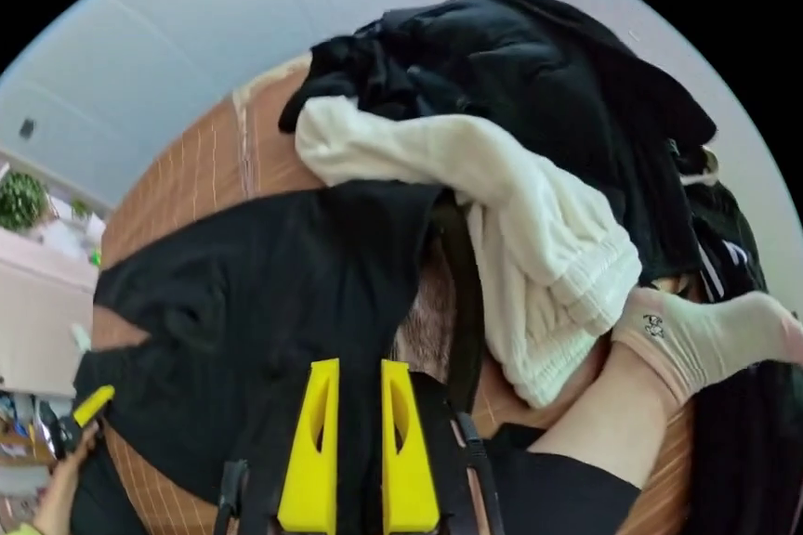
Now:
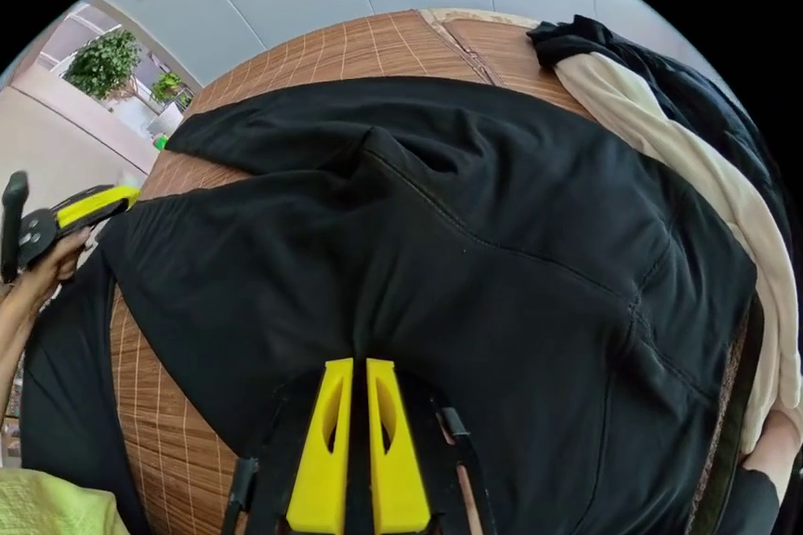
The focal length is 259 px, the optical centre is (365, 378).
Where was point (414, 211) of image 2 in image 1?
[179, 354]
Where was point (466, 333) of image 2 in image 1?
[205, 409]
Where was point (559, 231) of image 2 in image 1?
[228, 336]
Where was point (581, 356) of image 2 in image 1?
[243, 404]
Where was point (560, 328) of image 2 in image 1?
[232, 393]
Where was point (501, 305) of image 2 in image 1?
[212, 391]
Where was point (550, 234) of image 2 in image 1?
[225, 340]
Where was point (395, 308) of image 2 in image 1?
[185, 405]
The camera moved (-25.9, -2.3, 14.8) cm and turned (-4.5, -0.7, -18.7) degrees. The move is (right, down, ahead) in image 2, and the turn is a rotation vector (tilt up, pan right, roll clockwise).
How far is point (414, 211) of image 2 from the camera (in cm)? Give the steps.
Same point in image 1: (179, 354)
Lens distortion: too large to triangulate
Depth ≈ 15.4 cm
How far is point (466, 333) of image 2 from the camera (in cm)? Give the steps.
Same point in image 1: (205, 409)
Lens distortion: too large to triangulate
Depth ≈ 14.7 cm
